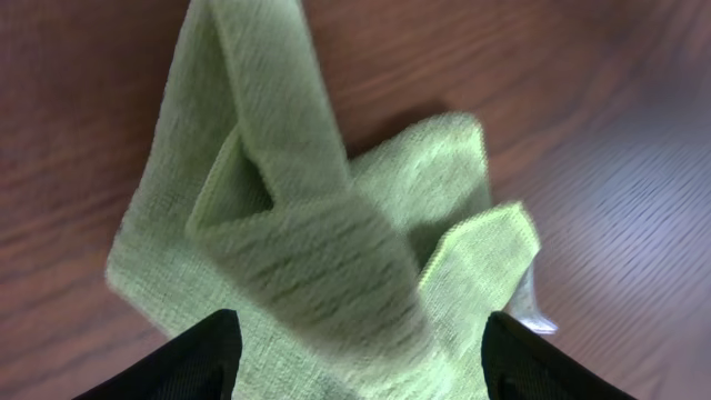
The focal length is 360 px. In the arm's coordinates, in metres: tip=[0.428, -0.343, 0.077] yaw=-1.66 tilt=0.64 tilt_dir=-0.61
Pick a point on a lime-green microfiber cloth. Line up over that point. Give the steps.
Lime-green microfiber cloth: pixel (361, 256)
Going straight down, the gripper lands at: (339, 316)
Error right in the picture ≈ 0.007 m
Error up in the picture ≈ 0.018 m
Picture right, in the arm's axes = (cos(yaw), sin(yaw)) = (cos(-1.66), sin(-1.66)) = (-0.089, -0.996)
Picture up, in the arm's axes = (-sin(yaw), cos(yaw)) = (0.996, -0.089)
Move = error right × picture right + error up × picture up = 0.007 × (-0.089, -0.996) + 0.018 × (0.996, -0.089) = (0.017, -0.009) m
Goal = tip + move = (0.428, -0.343) + (0.017, -0.009) = (0.445, -0.352) m
Length of the move = √(0.017² + (-0.009)²) = 0.019 m
Lined up before the move (within 0.02 m)? 0.019 < 0.02, so yes
